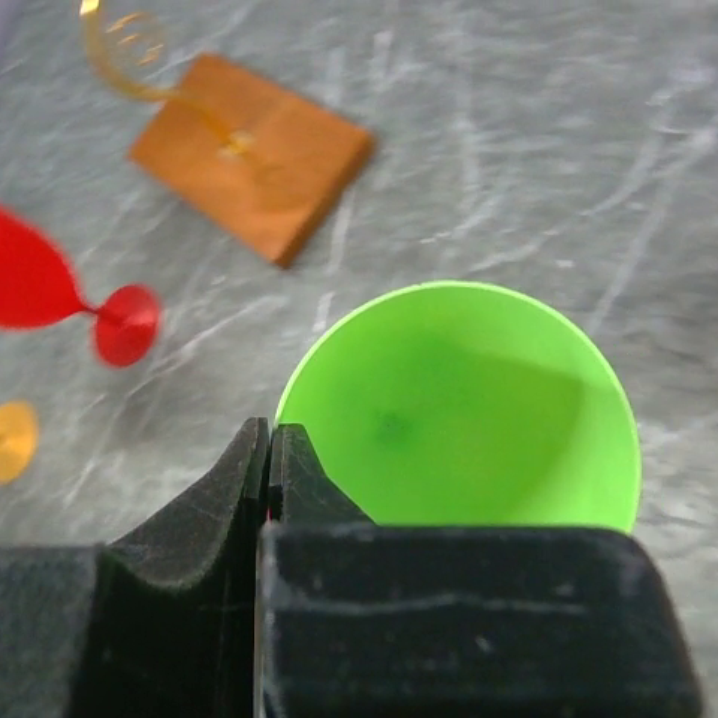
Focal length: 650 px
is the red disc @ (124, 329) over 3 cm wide yes
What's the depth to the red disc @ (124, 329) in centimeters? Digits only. 55.6
